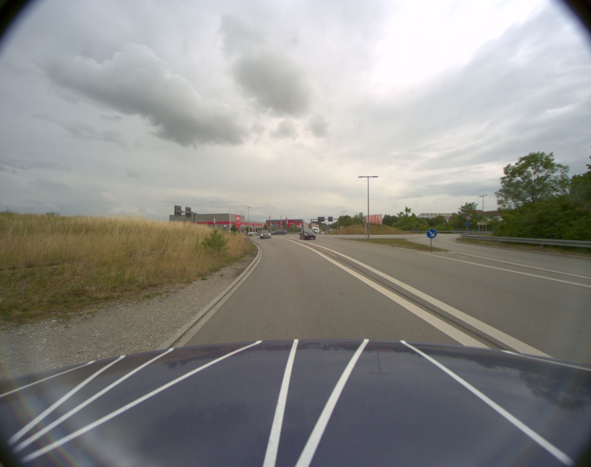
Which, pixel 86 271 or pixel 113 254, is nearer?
pixel 86 271

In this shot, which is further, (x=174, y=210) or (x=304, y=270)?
(x=174, y=210)

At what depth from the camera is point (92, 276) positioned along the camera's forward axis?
219 inches

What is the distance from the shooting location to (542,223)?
48.9 feet

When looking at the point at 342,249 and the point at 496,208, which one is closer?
the point at 342,249

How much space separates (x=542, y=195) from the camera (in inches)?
730

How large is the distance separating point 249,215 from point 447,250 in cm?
4871

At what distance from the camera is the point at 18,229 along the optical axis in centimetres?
1143

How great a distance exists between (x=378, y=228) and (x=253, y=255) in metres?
33.9

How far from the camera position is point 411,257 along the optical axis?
1126cm

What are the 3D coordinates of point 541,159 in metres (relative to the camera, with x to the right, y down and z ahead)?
(23.91, -7.43, 20.26)

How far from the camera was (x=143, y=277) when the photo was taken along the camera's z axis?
5.85 metres

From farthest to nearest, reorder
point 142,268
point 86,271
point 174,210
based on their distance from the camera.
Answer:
point 174,210 > point 142,268 > point 86,271

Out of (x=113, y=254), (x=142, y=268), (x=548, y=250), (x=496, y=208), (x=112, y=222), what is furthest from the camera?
(x=496, y=208)

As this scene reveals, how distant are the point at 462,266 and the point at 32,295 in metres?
12.6

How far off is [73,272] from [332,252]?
12.6m

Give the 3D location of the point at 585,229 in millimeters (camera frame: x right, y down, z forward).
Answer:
(15588, -329, 11202)

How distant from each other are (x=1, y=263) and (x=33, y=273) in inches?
33.6

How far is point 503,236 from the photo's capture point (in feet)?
60.3

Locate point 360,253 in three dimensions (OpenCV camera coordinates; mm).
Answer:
(4113, 1162, 13425)

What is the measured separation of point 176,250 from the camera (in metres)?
8.52

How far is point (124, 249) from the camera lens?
7.89 m

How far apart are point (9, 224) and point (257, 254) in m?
13.9
